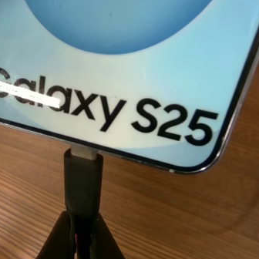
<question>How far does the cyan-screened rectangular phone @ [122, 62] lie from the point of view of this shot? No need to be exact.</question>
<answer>That's 63 mm.</answer>
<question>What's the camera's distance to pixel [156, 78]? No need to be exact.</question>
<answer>63 mm.</answer>
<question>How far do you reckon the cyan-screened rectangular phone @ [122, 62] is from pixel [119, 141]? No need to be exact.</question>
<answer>Just about 20 mm.</answer>
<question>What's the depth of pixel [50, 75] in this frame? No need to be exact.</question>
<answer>Estimated at 65 mm.</answer>
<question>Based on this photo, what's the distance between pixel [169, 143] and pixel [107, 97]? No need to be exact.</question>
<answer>Roughly 19 mm.</answer>
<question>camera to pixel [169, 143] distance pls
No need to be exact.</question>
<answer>Approximately 65 mm.</answer>
